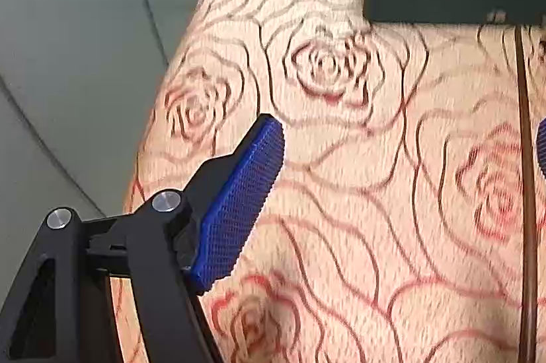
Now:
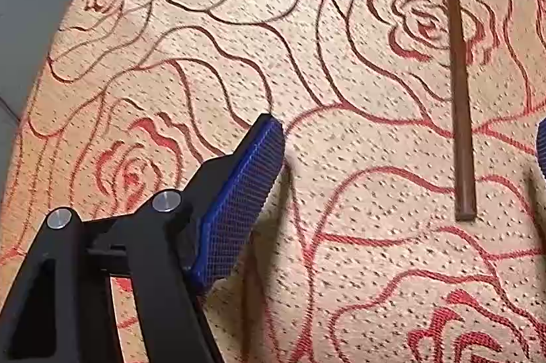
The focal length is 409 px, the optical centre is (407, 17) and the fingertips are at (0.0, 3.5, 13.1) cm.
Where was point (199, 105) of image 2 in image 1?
[311, 269]
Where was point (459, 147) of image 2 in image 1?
[526, 308]
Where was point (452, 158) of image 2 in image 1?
[520, 322]
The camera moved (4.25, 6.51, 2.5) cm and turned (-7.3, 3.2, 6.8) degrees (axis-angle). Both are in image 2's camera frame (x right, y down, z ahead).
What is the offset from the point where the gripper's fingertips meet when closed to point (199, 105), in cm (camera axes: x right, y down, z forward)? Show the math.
Same point in image 1: (311, 269)
Lens distortion: too large to triangulate
Depth by eye ≈ 14.6 cm
Right of the camera ≈ -8.3 cm
Down from the camera ≈ 3.5 cm
Offset = (right, down, depth) - fingertips = (-8.3, 3.5, 14.6) - (0.0, 3.5, 13.1) = (-8.3, 0.0, 1.5) cm
If I closed now, would that point be between the fingertips? no
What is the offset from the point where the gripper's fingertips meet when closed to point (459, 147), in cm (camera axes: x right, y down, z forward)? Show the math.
Same point in image 1: (526, 308)
Lens distortion: too large to triangulate
Depth by eye ≈ 13.6 cm
Right of the camera ≈ 1.8 cm
Down from the camera ≈ 4.5 cm
Offset = (right, down, depth) - fingertips = (1.8, 4.5, 13.6) - (0.0, 3.5, 13.1) = (1.8, 1.0, 0.5) cm
If I closed now, would that point be between the fingertips? maybe
